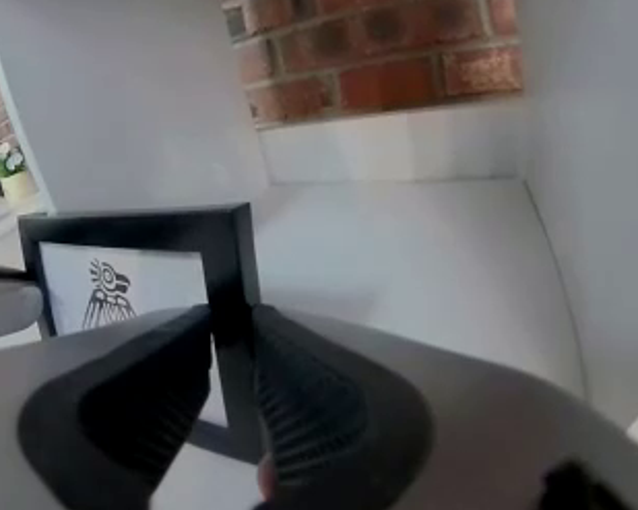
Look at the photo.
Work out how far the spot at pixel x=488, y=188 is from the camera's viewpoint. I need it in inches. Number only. 10.4
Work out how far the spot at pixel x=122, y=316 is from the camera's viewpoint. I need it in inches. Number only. 5.4
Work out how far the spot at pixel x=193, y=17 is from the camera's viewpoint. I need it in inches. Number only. 8.0
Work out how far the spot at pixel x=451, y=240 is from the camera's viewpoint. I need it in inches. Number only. 8.8
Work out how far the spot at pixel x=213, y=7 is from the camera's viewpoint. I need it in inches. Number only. 8.8
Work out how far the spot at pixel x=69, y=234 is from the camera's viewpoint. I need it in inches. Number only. 4.9
